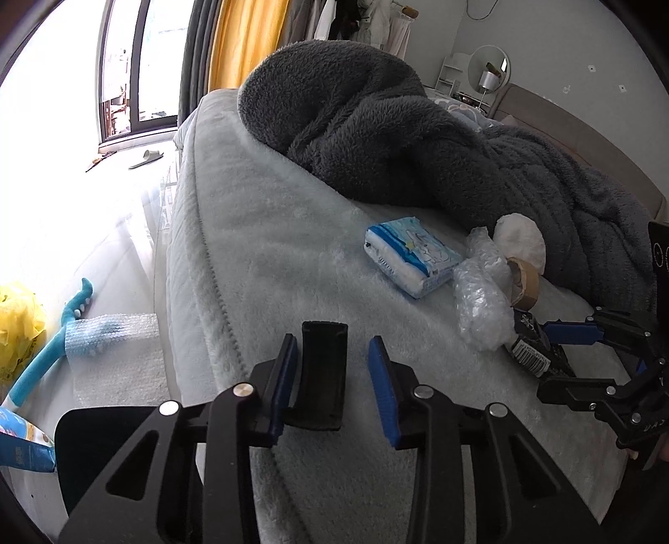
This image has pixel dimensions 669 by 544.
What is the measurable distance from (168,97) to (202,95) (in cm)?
51.5

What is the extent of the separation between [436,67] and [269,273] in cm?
271.6

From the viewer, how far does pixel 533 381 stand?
0.122 meters

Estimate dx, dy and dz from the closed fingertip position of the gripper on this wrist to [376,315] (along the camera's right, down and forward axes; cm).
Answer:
(2.5, -1.4, 0.9)

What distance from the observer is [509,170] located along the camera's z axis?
0.894 ft

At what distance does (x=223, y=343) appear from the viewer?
11.9 centimetres

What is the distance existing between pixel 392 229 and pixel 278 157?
0.563 feet

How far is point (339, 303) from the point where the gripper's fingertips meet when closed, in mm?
24

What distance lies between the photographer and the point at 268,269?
0.152 m

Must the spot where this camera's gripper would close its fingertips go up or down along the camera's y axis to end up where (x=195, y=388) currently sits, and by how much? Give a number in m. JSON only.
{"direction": "down", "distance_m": 0.029}

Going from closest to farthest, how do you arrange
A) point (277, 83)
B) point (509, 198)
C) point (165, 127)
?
point (277, 83), point (509, 198), point (165, 127)

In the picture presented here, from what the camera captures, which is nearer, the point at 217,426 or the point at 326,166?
the point at 217,426

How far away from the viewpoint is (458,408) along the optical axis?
7.2cm

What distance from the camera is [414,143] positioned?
198mm

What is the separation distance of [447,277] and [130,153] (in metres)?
1.974

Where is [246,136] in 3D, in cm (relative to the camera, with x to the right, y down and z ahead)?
(-12.2, -19.9, 31.1)

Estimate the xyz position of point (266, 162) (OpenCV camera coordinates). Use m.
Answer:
(-0.074, -0.129, 0.262)

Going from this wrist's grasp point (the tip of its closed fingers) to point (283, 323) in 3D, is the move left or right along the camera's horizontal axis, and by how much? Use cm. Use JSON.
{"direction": "left", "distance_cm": 2.5}

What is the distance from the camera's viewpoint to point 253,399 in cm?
7.3

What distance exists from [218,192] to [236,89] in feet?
2.891

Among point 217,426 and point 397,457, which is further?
point 397,457

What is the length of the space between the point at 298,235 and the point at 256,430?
138 mm

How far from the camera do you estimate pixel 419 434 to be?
0.206 feet

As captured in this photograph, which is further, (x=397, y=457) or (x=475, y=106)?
(x=475, y=106)

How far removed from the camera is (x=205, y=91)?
1.179 meters

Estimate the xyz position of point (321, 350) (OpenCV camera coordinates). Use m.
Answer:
(-0.005, 0.031, 0.108)

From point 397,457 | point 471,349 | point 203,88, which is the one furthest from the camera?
point 203,88
